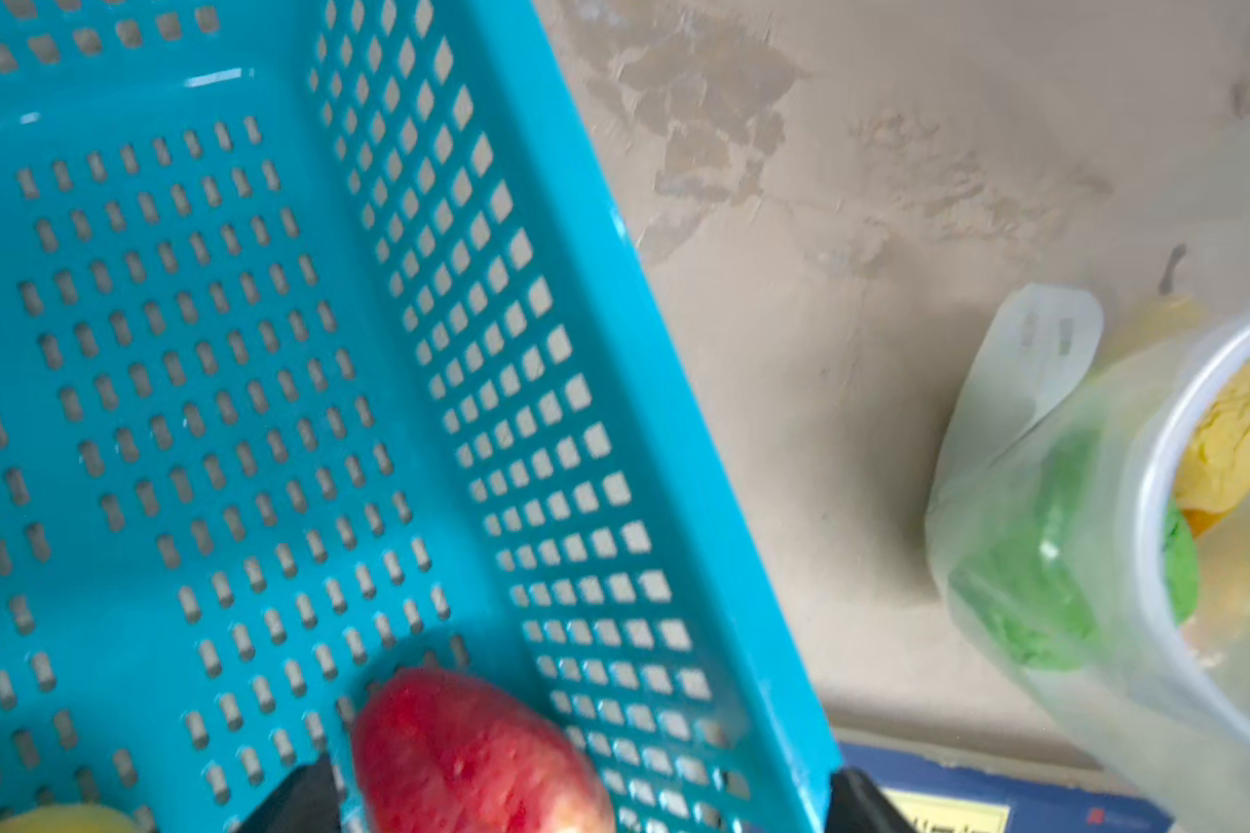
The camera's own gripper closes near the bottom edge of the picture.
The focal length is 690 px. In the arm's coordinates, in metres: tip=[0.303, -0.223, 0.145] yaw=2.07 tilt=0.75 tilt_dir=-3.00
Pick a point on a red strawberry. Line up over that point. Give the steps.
Red strawberry: pixel (481, 819)
Going straight down, the gripper lands at: (458, 700)
Error right in the image ≈ 0.004 m
Error up in the image ≈ -0.025 m
Image right, in the arm's axes = (cos(yaw), sin(yaw)) = (cos(2.07), sin(2.07)) = (-0.479, 0.878)
Image up, in the arm's axes = (-sin(yaw), cos(yaw)) = (-0.878, -0.479)
Move = error right × image right + error up × image up = 0.004 × (-0.479, 0.878) + (-0.025) × (-0.878, -0.479) = (0.020, 0.015) m
Target = tip + move = (0.303, -0.223) + (0.020, 0.015) = (0.323, -0.208) m
Length of the move = √(0.020² + 0.015²) = 0.025 m
Lined up already (within 0.02 m)? 0.025 ≥ 0.02, so no
